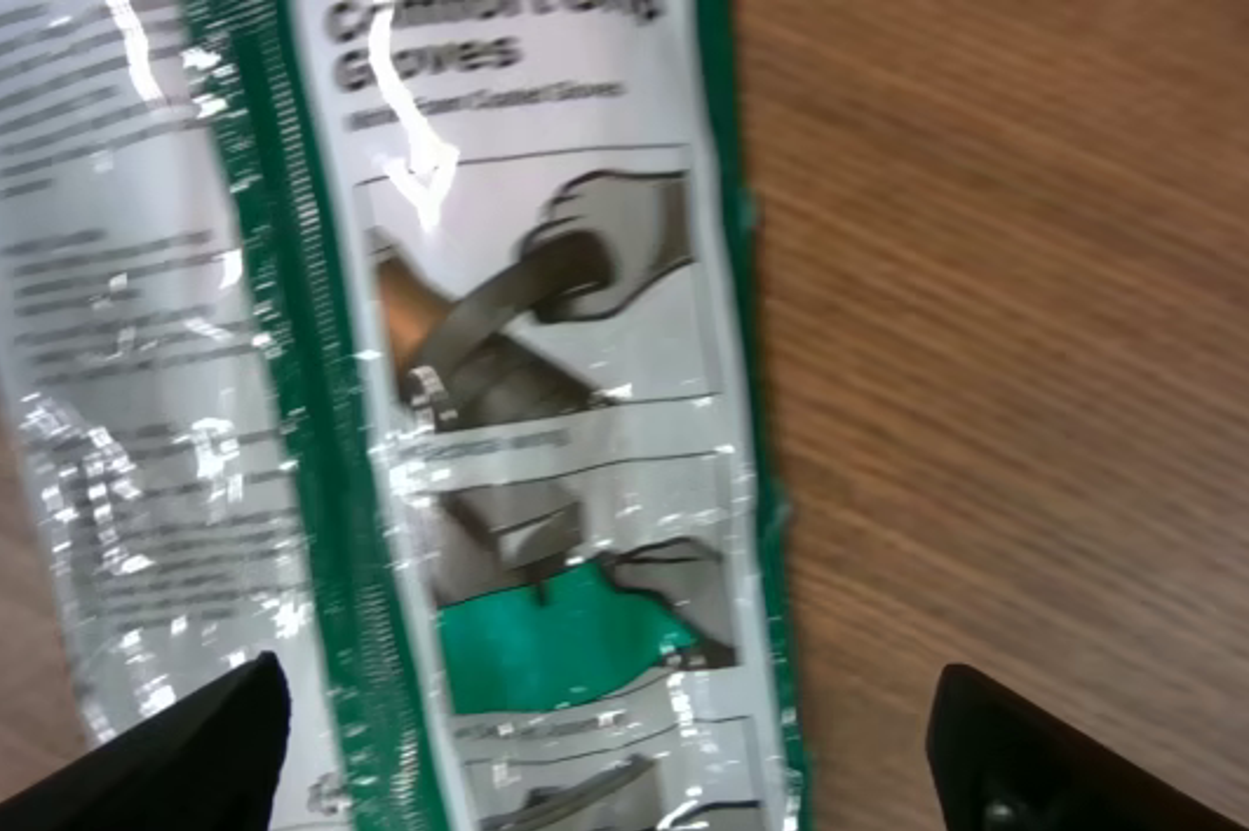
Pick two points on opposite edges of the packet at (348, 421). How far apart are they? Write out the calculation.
Physical span ≈ 14.0 cm
Opposite edges: (21, 451), (758, 385)
Apparent span = √((758 - 21)² + (451 - 385)²) = 740 px
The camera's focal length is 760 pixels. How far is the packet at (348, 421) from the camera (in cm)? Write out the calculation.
Depth = focal length · physical span / apparent span = 760 · 14.0 / 740 = 14.4 cm
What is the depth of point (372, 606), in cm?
14.2
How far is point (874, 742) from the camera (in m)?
0.138
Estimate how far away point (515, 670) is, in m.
0.141
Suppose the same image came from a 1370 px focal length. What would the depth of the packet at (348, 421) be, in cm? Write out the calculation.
Depth = focal length · physical span / apparent span = 1370 · 14.0 / 740 = 25.9 cm
